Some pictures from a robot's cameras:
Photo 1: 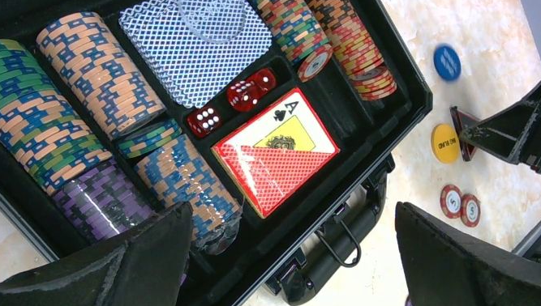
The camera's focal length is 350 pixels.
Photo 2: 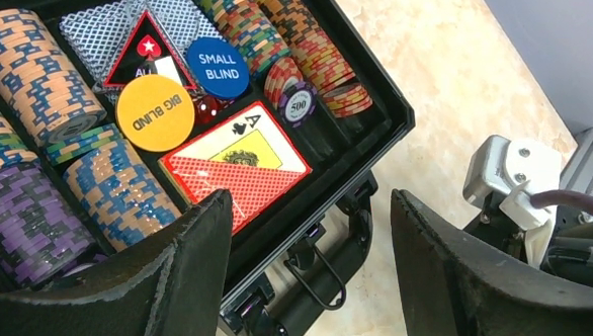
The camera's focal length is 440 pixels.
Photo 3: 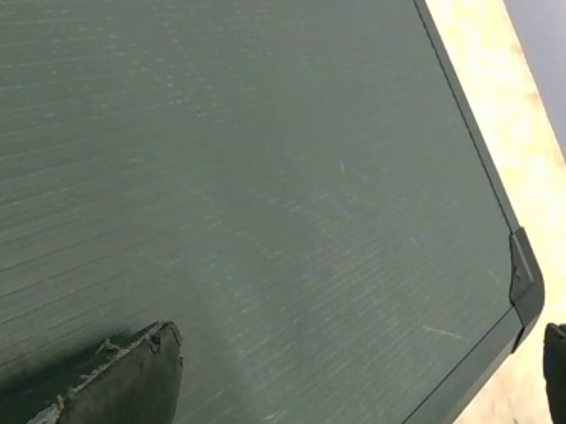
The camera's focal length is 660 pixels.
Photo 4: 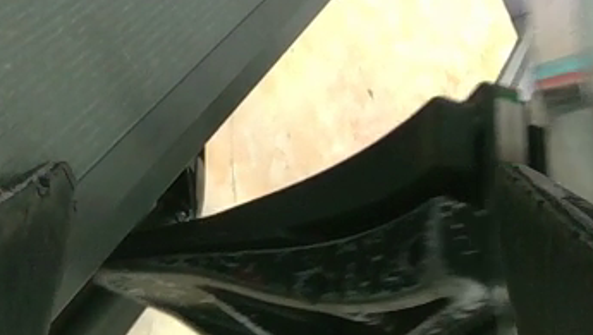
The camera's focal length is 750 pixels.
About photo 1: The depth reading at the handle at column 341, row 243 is 0.296m.
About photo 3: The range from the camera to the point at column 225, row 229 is 0.175m.
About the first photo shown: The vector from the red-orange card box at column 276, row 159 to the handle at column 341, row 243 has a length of 0.096m.
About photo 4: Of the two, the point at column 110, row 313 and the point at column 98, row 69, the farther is the point at column 110, row 313.
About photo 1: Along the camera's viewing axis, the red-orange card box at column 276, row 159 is 0.269m out.
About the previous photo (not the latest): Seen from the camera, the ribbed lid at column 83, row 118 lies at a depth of 0.158m.
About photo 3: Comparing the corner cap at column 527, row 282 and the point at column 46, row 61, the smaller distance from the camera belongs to the point at column 46, row 61.
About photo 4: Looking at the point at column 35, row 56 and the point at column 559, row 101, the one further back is the point at column 35, row 56.
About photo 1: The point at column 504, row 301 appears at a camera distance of 0.068m.
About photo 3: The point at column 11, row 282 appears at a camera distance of 0.135m.
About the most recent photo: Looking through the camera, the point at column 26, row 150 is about 0.147m away.
